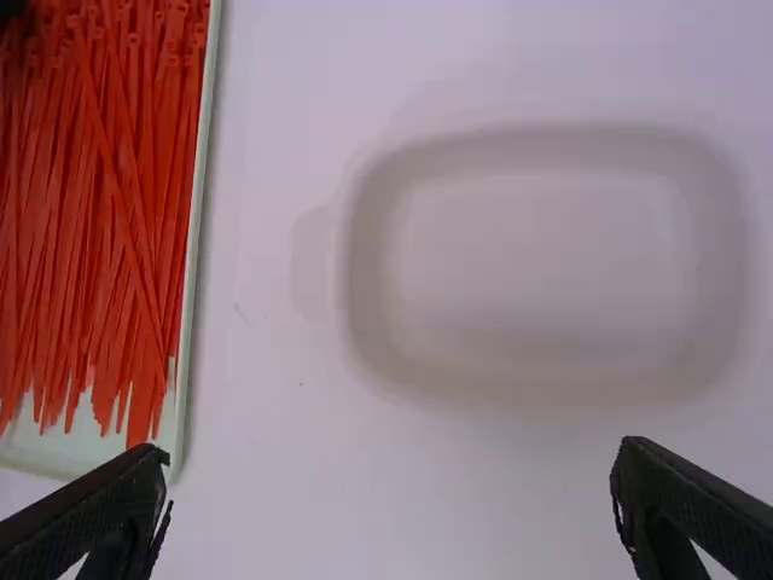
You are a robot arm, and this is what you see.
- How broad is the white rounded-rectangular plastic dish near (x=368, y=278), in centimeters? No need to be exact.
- 19 cm
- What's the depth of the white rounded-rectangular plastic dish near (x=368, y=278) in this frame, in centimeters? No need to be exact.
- 27 cm
